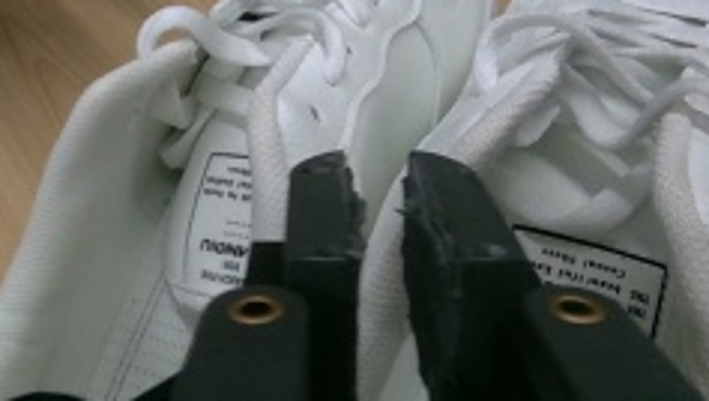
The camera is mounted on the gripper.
1. Depth reading at the spot at pixel 581,315? Use a full sentence.
In this image, the depth of the spot at pixel 581,315 is roughly 74 mm.
2. Work out which of the spot at pixel 554,199 and the spot at pixel 525,369 is closer to the camera. Use a full sentence.
Between the spot at pixel 554,199 and the spot at pixel 525,369, the one that comes first in depth is the spot at pixel 525,369.
3. With the spot at pixel 318,199 as zero, what's the depth of the spot at pixel 581,52? Use a full sentence.
Seen from the camera, the spot at pixel 581,52 lies further off than the spot at pixel 318,199 by about 43 mm.
4. What distance separates the spot at pixel 348,178 from the camera? Use a full sentence.
The depth at the spot at pixel 348,178 is 97 mm.
